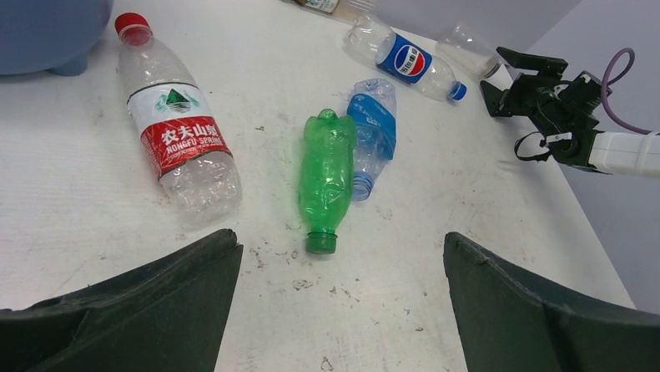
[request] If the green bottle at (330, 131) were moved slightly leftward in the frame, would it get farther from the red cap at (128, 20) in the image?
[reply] no
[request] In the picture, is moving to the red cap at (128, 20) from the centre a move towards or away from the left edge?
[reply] towards
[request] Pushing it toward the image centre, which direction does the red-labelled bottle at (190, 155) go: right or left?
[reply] right
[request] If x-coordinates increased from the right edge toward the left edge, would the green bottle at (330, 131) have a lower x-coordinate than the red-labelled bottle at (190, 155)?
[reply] yes
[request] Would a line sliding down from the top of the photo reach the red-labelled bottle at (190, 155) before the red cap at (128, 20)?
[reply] no
